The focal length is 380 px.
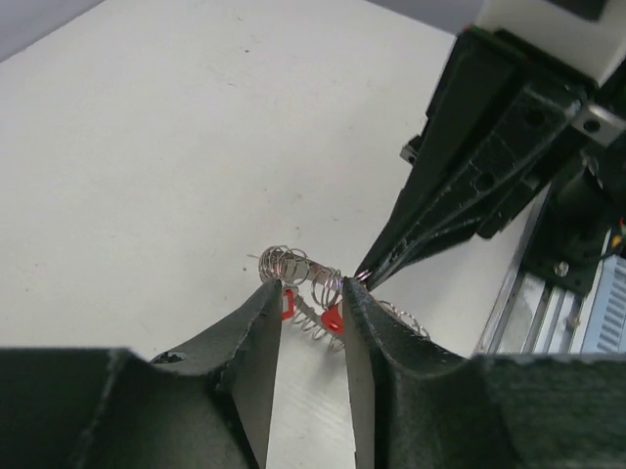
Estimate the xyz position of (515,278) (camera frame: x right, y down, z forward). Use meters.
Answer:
(0.215, 0.043, 0.405)

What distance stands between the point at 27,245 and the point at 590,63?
47.8 cm

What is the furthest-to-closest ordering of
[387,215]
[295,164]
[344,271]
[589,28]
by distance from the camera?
[295,164] → [387,215] → [344,271] → [589,28]

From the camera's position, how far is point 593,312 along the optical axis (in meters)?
0.390

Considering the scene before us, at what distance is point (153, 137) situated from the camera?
1.541 feet

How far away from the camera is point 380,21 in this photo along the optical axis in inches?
23.96

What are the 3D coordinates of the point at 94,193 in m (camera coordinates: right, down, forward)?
(-0.245, -0.050, 0.426)

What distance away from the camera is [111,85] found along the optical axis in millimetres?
509

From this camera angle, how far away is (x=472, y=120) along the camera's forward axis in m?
0.173

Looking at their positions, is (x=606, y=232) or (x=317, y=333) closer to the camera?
(x=317, y=333)

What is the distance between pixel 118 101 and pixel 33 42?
0.193 m

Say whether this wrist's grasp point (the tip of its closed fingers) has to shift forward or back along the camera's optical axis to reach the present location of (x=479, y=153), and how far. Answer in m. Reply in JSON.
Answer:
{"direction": "forward", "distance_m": 0.028}

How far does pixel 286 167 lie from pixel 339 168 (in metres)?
0.064

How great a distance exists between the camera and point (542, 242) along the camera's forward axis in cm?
41.7

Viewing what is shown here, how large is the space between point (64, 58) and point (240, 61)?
24.5 centimetres

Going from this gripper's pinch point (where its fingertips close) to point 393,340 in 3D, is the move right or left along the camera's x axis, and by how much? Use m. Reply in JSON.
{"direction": "right", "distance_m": 0.018}

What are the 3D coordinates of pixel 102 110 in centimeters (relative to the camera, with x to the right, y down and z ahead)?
(-27.1, -16.4, 48.7)

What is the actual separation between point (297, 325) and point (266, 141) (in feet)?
0.772

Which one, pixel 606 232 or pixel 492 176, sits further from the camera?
pixel 606 232

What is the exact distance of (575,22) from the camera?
0.147m

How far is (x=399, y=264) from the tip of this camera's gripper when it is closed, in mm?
79

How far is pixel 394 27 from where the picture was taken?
1.974 ft

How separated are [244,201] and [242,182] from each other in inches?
1.08

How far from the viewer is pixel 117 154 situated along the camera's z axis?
17.86 inches

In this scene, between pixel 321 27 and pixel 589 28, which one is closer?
pixel 589 28

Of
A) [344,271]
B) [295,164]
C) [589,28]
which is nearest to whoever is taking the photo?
[589,28]

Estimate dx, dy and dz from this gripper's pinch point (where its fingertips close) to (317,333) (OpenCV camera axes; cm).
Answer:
(0.4, 7.2, 21.3)
